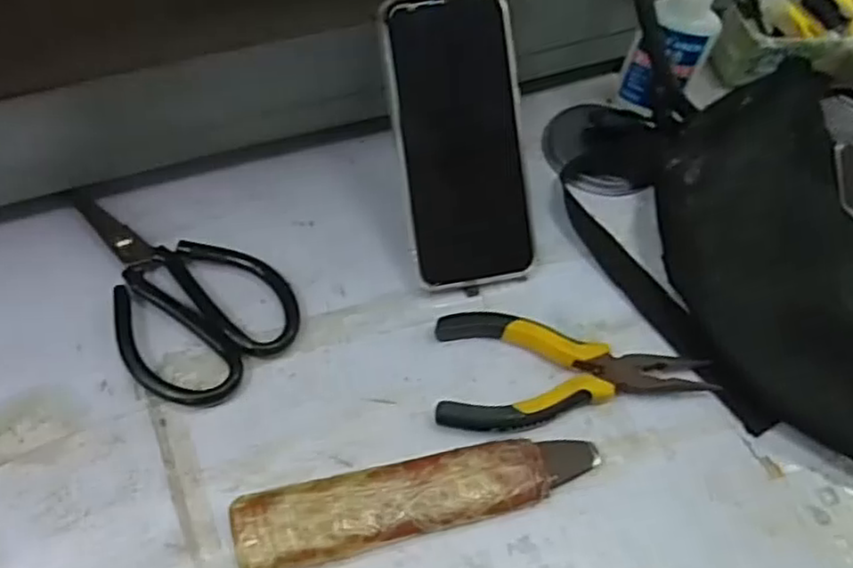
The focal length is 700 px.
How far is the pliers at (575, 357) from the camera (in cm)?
39.1
